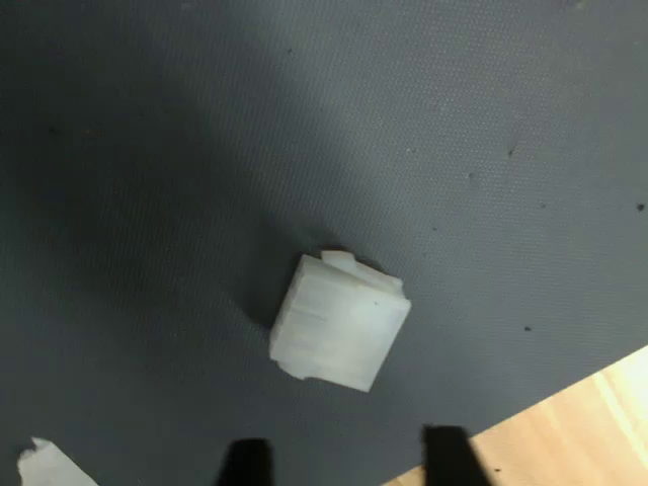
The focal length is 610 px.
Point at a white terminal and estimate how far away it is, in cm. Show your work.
Pixel: (342, 313)
Endpoints: (316, 377), (363, 265)
Span in the image = √((363 - 316)² + (377 - 265)²) = 121 px
Actual span ≈ 2.8 cm
Depth = focal length · actual span / span in the image = 610 · 2.8 / 121 = 14.1 cm
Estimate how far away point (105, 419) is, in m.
0.155
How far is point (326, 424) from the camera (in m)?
0.162
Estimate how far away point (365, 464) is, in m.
0.169
